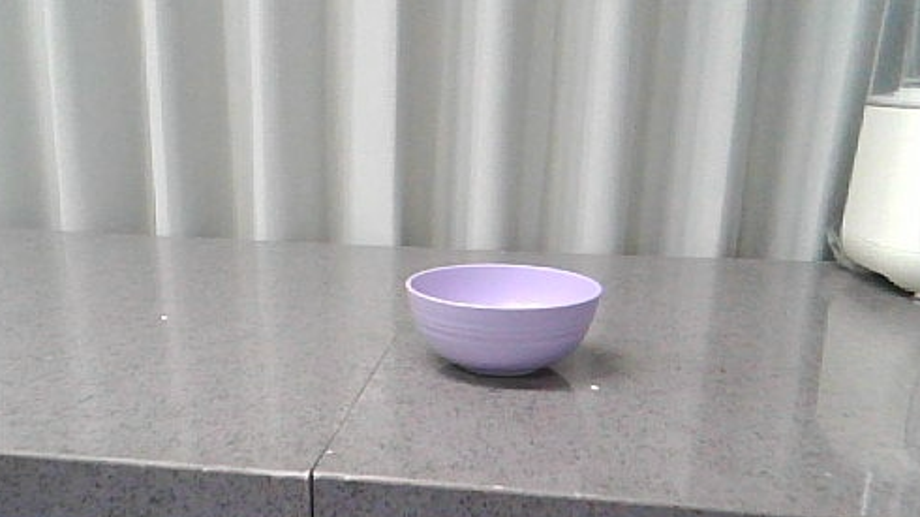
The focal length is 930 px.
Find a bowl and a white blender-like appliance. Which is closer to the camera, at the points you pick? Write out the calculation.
Bowl: at (494, 318), depth ≈ 58.2 cm
White blender-like appliance: at (919, 219), depth ≈ 81.2 cm
Compare the depths: 58.2 < 81.2
Answer: bowl
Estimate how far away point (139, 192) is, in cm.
116.8
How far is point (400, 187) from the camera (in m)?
1.07
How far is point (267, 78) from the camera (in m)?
1.05
